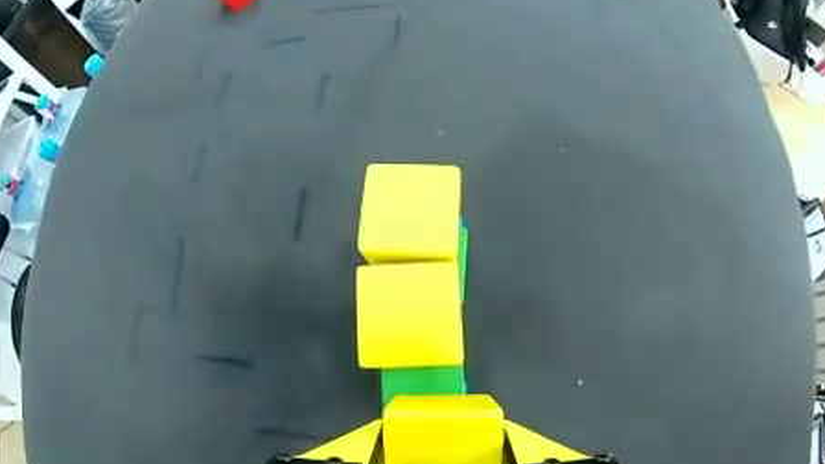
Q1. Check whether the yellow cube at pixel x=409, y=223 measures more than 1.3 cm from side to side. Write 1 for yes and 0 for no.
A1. 1

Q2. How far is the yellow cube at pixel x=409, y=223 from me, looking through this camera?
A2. Its depth is about 118 mm.

